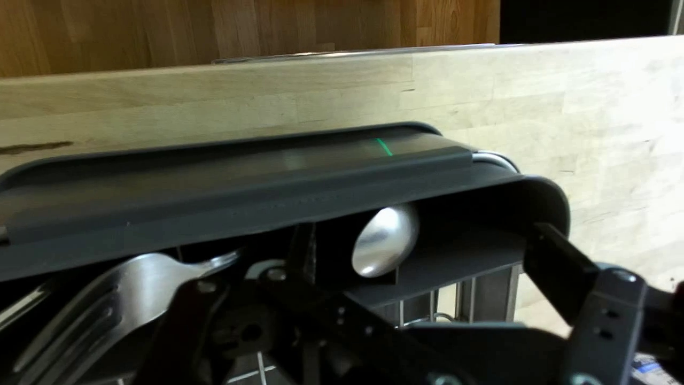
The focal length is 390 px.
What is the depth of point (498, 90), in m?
0.360
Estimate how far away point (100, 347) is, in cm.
12.3
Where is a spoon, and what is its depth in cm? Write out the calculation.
Pixel: (386, 241)
Edges: (355, 271), (415, 211)
Size in the image = √((415 - 355)² + (271 - 211)²) = 85 px
True size ≈ 4.1 cm
Distance from the camera = focal length · true size / size in the image = 390 · 4.1 / 85 = 18.8 cm
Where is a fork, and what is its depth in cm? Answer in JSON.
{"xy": [145, 289], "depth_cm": 13.7}
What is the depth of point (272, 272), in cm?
11.4
